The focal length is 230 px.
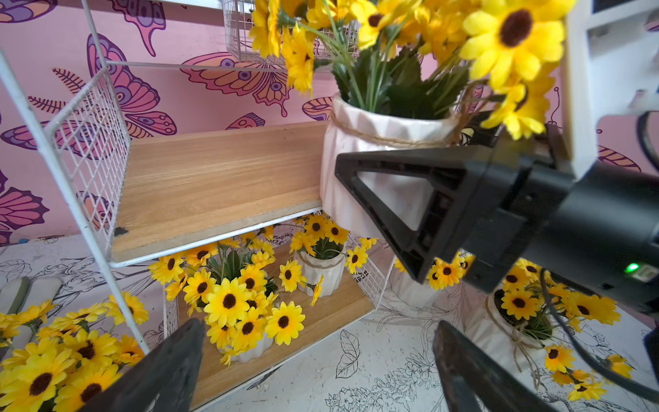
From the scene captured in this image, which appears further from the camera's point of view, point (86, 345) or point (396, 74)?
point (86, 345)

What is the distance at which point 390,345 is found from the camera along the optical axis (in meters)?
0.359

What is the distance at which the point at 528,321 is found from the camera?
29.7cm

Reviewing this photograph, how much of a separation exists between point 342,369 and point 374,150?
0.316m

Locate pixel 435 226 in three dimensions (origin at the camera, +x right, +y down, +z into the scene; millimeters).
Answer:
(55, 11, 108)

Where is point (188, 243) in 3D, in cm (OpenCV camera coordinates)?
(-9.2, 2.8, 16.2)

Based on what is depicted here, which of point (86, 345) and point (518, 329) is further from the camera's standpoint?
point (518, 329)

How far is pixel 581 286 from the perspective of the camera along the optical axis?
109mm

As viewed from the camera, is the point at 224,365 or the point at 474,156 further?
the point at 224,365

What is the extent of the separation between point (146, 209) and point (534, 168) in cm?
22.9

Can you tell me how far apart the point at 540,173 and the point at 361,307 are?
0.355 metres

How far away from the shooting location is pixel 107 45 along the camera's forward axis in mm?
383

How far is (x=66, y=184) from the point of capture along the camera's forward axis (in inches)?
4.44

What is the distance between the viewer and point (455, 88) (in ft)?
0.429

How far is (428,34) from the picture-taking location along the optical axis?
120 mm

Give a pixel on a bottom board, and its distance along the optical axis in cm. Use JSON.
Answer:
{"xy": [332, 314], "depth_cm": 37.5}

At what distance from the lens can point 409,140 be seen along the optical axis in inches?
5.02

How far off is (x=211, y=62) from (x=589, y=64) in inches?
20.88
